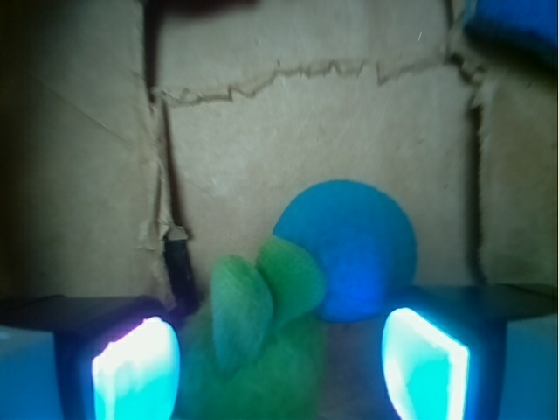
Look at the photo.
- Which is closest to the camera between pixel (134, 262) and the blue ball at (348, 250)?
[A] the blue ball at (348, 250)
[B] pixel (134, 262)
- A
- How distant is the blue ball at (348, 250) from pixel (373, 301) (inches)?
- 0.6in
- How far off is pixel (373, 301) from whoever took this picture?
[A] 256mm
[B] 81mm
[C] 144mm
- B
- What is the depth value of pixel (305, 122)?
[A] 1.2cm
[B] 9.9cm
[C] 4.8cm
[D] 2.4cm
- B
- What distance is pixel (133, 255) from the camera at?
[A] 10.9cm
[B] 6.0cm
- A
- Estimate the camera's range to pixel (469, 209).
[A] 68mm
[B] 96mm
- B
